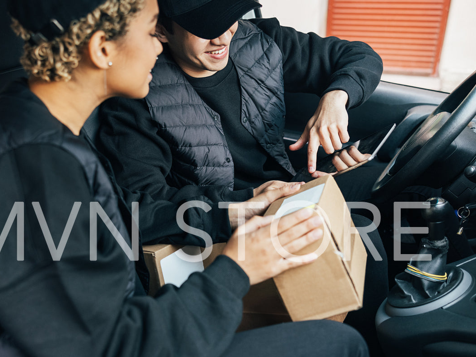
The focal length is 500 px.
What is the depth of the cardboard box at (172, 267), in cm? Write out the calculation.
Edge pixels: (147, 268), (203, 268)
True span ≈ 14.2 cm
Apparent span = 203 − 147 = 56 px
Depth = focal length × true span ÷ apparent span = 500 × 14.2 ÷ 56 = 126.8 cm
